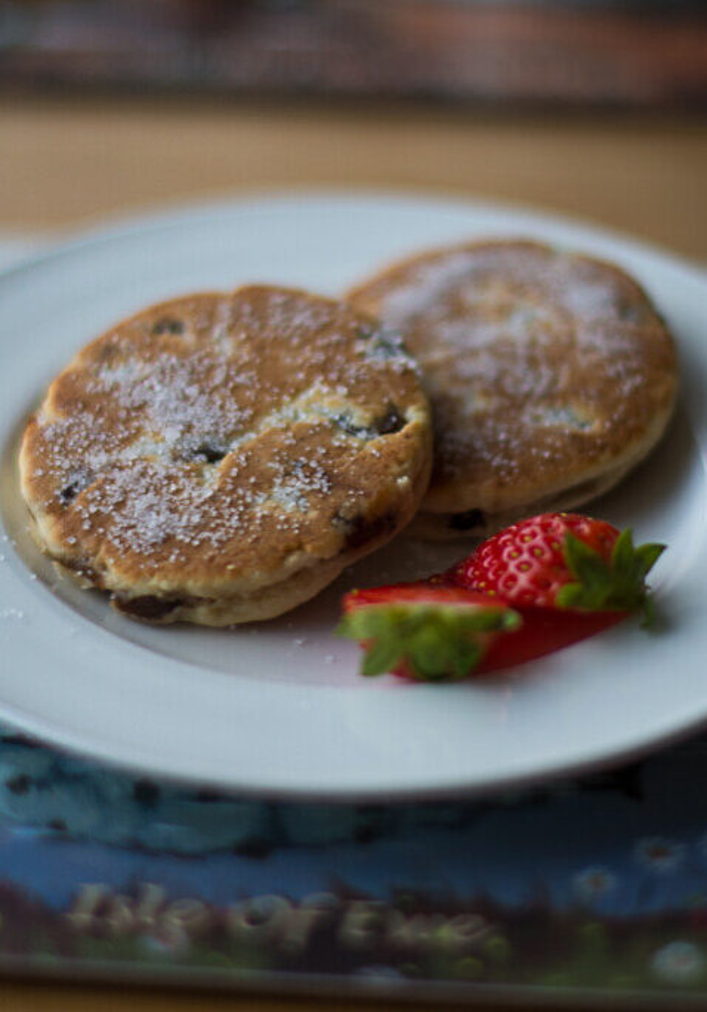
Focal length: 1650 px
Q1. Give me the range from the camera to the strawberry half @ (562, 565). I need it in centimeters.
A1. 27.1

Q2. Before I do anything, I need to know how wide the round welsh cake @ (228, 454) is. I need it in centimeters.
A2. 7.3

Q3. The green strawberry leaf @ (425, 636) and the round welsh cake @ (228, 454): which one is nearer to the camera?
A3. green strawberry leaf

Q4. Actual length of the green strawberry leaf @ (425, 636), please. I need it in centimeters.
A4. 2.8

